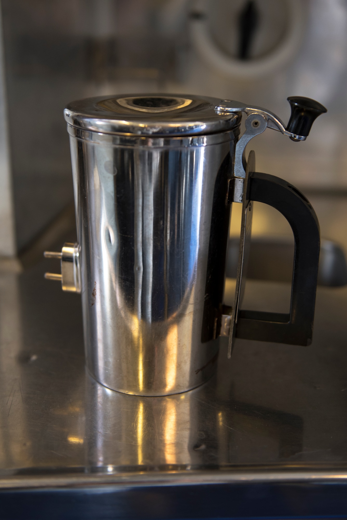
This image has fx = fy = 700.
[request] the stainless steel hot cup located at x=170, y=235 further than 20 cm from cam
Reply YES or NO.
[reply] YES.
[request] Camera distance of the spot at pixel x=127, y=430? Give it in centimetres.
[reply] 48.8 cm.
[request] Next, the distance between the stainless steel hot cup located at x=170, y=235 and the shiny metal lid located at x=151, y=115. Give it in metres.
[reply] 0.079 m.
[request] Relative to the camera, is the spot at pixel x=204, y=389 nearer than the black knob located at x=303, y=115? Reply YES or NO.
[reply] NO.
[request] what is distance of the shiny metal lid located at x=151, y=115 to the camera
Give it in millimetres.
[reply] 438 mm.
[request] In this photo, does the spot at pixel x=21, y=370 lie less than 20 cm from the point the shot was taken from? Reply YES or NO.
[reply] NO.
